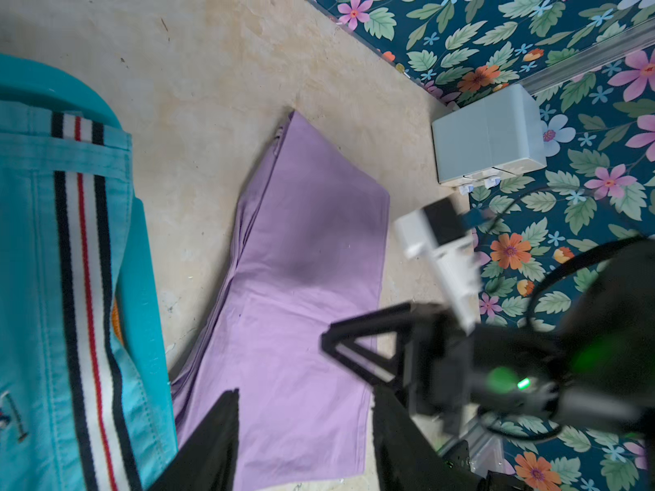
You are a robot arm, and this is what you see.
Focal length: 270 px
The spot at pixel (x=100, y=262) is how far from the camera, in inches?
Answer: 5.0 inches
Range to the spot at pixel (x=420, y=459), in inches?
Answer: 2.6 inches
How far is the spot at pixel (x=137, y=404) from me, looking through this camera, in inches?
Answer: 5.4 inches
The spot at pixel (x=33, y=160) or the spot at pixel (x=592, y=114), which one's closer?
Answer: the spot at pixel (x=33, y=160)
